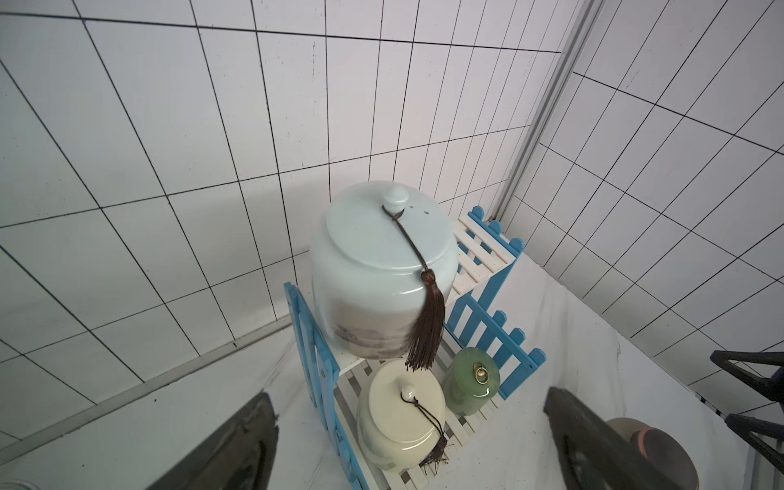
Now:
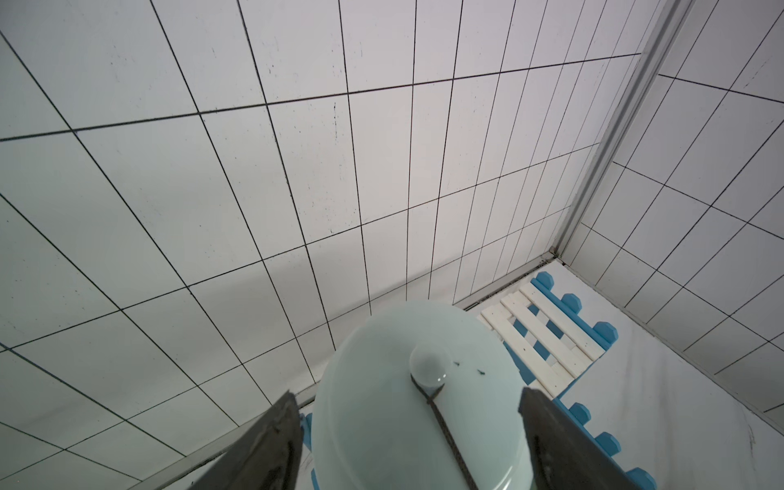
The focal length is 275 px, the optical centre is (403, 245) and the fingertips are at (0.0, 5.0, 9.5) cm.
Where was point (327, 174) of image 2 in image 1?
[302, 108]
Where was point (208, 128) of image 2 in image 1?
[203, 42]
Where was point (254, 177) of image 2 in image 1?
[239, 98]
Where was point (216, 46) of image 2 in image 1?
out of view
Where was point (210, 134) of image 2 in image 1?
[204, 48]
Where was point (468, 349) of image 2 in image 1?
[420, 202]
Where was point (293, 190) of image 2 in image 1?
[272, 117]
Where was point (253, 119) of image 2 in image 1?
[244, 42]
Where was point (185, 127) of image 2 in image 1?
[182, 37]
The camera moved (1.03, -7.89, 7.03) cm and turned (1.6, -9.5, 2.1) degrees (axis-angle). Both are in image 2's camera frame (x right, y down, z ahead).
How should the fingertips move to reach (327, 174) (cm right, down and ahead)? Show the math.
In image 1: (302, 108)
Lens distortion: small, but non-square pixels can throw off triangulation
Estimated depth ~ 31.0 cm
Right of the camera ~ -8.6 cm
Down from the camera ~ -7.5 cm
Offset = (right, down, depth) - fingertips = (-8.6, -7.5, 31.0) - (0.0, 5.0, 9.5) = (-8.6, -12.5, 21.5) cm
Between the fingers? no
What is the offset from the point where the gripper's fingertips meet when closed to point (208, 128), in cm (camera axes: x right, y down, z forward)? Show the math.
In image 1: (203, 42)
Lens distortion: small
Without the rotation = (203, 42) rotated by (-1.6, 9.5, -2.1) degrees = (262, 78)
Parallax in x = 262 - 208 = 54 px
Pixels from centre = 262 - 403 = -141 px
Depth = (focal length * move right - pixels from centre * move ahead) / parallax = (275 * 1.03 - (-141) * 7.03) / 54 = (283.25 - (-991.23)) / 54 = 1274.48 / 54 = 23.6 cm
Right of the camera ~ -16.9 cm
Down from the camera ~ -9.4 cm
Offset = (right, down, depth) - fingertips = (-16.9, -9.4, 23.6) - (0.0, 5.0, 9.5) = (-16.9, -14.4, 14.1) cm
Between the fingers? no
